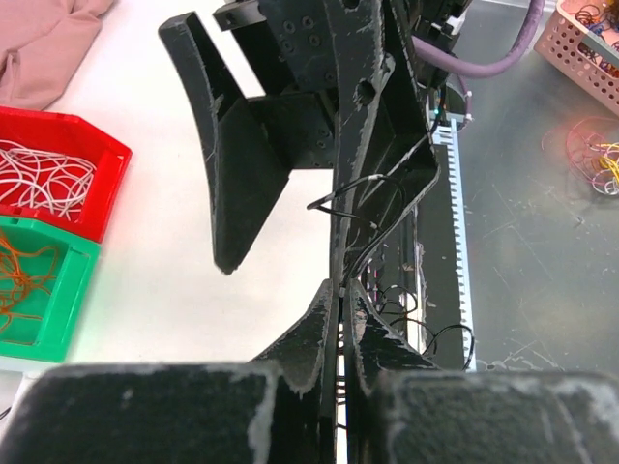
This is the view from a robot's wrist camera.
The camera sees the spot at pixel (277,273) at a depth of 49 cm.
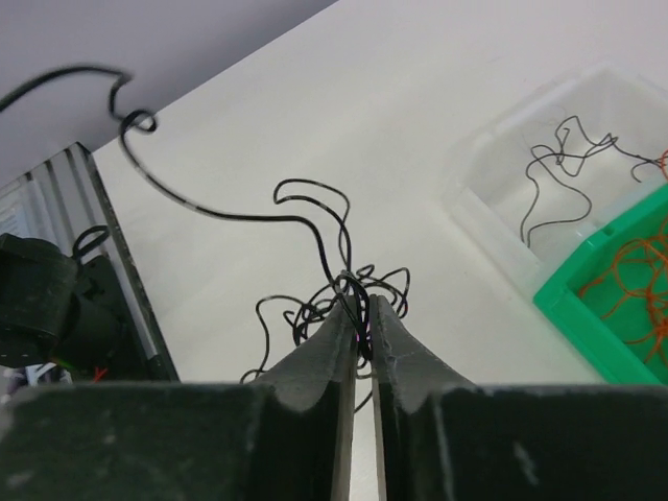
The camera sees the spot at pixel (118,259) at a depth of 51 cm.
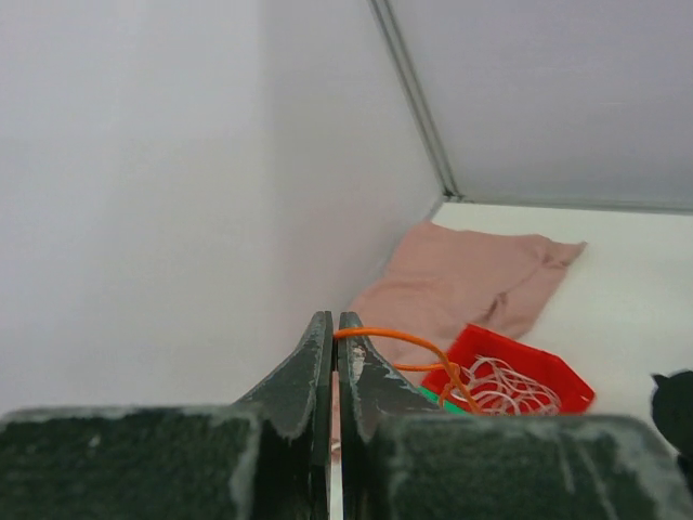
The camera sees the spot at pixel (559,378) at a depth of 60 cm.
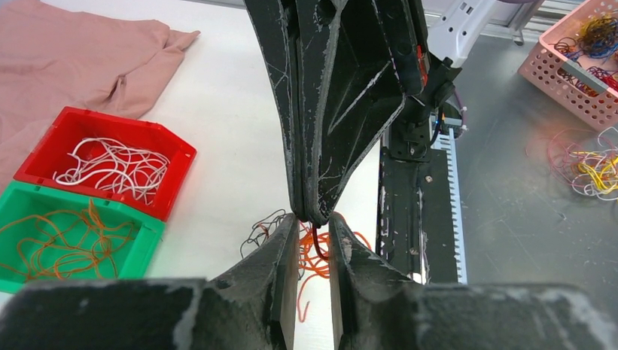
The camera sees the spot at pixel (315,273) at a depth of 45 cm.
